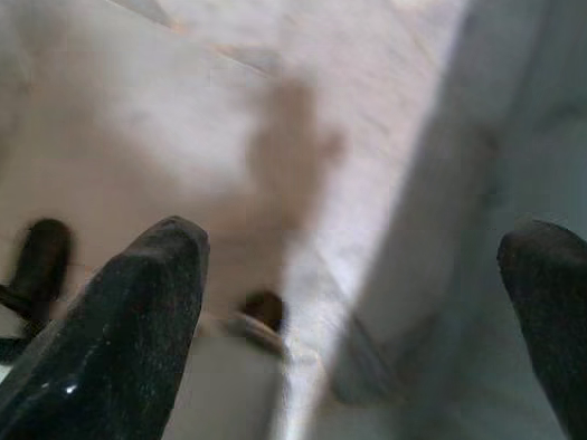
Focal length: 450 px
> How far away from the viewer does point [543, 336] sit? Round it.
around 8 cm
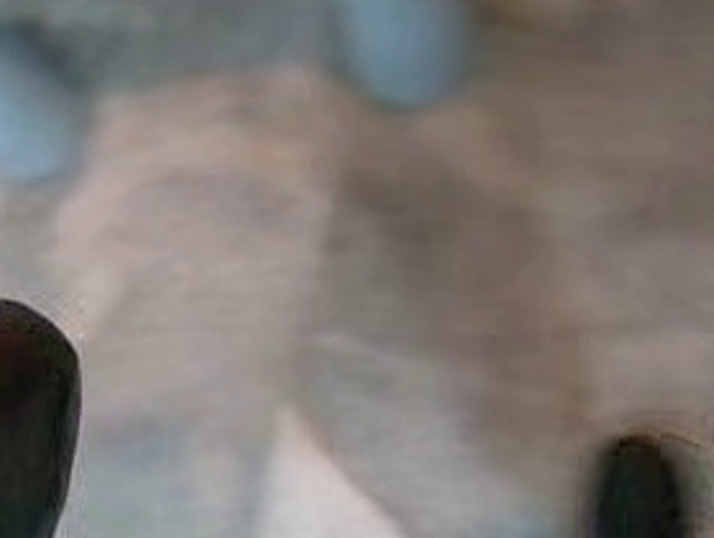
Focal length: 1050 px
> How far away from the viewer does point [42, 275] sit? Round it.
around 71 cm
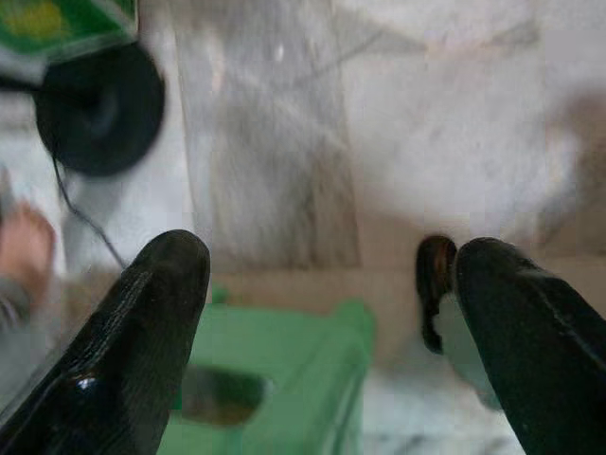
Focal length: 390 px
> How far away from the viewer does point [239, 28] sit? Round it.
around 76 cm
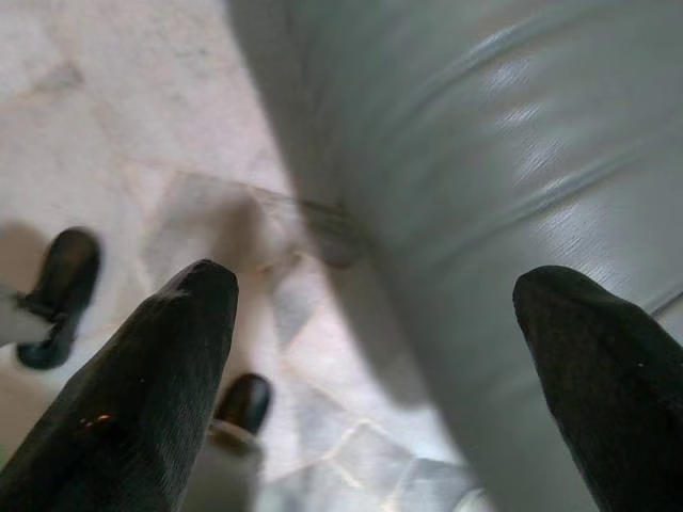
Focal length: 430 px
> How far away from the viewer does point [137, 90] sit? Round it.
around 63 cm
